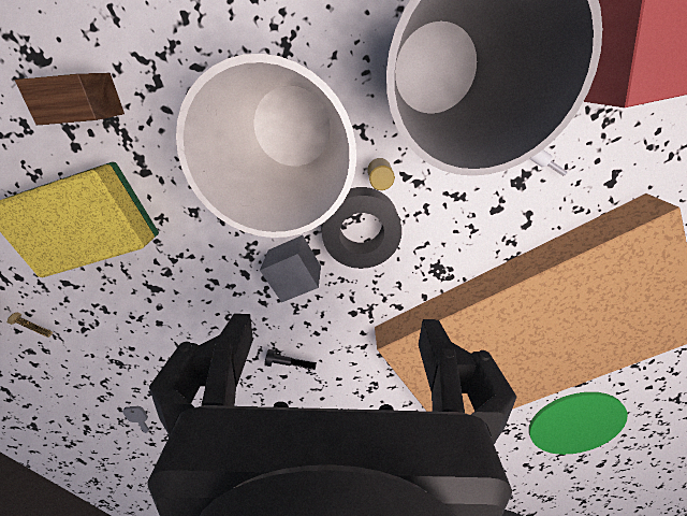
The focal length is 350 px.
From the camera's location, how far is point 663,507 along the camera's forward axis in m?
0.457

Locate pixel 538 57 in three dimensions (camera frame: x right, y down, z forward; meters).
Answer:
(0.087, -0.090, 0.156)

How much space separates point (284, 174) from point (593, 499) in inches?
21.94

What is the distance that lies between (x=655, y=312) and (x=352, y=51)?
0.953 feet

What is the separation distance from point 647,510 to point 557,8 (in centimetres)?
62.6

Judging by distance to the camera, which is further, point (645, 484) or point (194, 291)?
point (645, 484)

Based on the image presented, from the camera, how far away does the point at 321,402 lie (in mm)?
361

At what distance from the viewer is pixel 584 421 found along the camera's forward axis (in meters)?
0.367

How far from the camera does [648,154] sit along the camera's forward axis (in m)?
0.238

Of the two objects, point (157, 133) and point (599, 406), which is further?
point (599, 406)

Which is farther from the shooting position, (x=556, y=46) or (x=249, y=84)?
(x=249, y=84)

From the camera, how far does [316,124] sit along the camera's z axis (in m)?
0.226

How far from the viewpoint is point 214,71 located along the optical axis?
0.455ft

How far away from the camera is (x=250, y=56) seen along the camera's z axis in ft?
0.446

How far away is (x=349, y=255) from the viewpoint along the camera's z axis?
0.255 metres

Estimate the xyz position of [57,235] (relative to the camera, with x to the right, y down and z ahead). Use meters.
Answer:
(-0.198, -0.015, 0.241)

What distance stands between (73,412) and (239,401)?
0.181 meters
